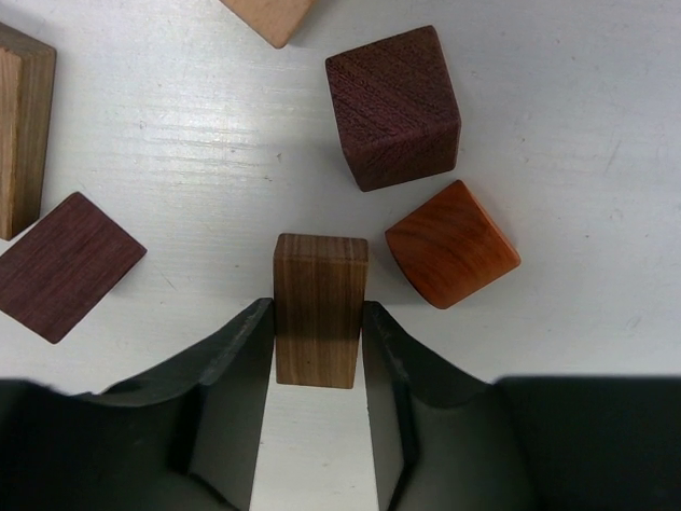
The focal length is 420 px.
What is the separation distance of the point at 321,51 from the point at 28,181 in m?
0.10

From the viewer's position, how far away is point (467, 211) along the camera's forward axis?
124mm

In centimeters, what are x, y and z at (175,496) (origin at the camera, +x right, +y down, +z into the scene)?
(-2.6, 3.8, 6.5)

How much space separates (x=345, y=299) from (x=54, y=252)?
94mm

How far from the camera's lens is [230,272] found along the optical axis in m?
0.15

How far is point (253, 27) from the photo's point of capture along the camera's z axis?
0.10m

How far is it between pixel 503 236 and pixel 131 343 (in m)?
0.15

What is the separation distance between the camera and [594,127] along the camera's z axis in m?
0.12

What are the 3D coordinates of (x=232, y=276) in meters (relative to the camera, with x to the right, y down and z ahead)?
(-0.039, 0.008, 0.152)

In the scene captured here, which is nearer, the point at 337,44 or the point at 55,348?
the point at 337,44

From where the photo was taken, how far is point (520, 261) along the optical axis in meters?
0.15

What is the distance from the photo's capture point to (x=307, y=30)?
11.0 centimetres

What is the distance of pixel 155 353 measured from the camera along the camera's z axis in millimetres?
174

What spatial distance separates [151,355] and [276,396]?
56mm

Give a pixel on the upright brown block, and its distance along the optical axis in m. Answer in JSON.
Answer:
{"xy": [320, 303], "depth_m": 0.140}

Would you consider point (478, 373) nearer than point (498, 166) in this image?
No

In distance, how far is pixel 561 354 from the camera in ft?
0.56

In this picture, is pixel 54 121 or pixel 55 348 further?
pixel 55 348
